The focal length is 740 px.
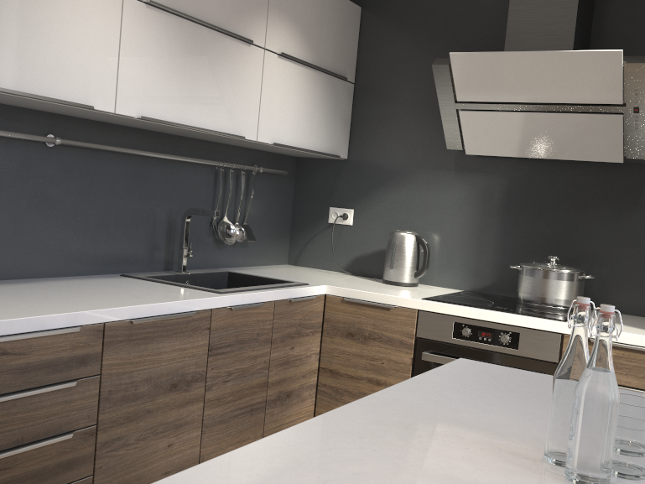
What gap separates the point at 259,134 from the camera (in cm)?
325

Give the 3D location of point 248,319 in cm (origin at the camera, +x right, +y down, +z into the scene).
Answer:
(-28, 29, 284)

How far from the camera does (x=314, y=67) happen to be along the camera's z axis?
3558mm

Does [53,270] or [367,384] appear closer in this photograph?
[53,270]

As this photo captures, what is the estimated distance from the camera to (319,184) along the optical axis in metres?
4.04

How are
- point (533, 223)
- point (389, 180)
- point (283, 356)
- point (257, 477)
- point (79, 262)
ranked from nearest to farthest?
point (257, 477)
point (79, 262)
point (283, 356)
point (533, 223)
point (389, 180)

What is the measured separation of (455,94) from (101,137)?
1.56m

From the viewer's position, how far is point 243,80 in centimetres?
311

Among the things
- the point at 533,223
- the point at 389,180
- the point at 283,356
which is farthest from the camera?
the point at 389,180

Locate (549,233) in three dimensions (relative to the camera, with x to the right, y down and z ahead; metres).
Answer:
(1.05, -0.04, 3.42)

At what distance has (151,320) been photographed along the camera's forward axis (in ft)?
7.74

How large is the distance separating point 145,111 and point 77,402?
105 cm

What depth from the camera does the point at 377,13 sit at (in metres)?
3.86

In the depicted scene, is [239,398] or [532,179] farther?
[532,179]

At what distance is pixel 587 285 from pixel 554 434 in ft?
7.64

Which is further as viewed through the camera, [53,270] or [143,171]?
[143,171]

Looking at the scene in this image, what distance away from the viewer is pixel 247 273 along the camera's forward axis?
3532mm

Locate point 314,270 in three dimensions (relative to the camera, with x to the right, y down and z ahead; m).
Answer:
(-0.04, 0.15, 3.95)

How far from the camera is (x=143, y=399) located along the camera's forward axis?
7.84 ft

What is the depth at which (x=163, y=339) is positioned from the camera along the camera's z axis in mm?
2437

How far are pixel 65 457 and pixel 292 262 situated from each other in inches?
84.1

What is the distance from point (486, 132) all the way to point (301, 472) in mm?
2636

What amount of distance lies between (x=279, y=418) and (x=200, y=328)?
0.72 metres
